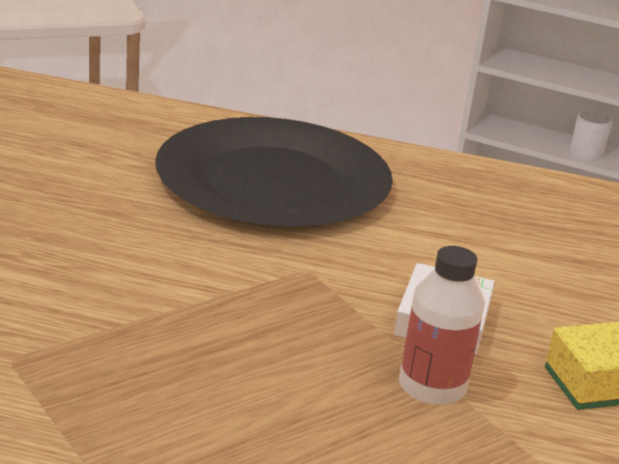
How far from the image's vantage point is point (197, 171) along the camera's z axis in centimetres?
115.7

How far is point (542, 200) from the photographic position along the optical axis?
46.97 inches

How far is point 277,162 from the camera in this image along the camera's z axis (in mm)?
1198

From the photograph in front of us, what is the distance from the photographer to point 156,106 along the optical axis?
1.300 metres

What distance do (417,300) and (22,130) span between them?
1.815ft

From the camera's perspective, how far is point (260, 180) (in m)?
1.161

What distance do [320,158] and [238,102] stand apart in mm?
2038

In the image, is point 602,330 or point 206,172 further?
point 206,172

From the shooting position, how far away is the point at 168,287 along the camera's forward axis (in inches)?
38.58

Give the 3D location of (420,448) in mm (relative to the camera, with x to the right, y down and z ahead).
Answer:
(81, 157, 829)

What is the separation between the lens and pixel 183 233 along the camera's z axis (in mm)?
1061

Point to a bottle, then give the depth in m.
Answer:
(443,329), 0.841 m

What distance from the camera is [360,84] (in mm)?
3432

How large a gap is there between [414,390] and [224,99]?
95.86 inches

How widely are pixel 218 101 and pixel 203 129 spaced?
200.9 cm

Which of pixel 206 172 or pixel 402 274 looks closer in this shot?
pixel 402 274

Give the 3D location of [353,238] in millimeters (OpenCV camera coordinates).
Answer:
(42, 6, 1085)

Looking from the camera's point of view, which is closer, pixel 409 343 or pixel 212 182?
pixel 409 343
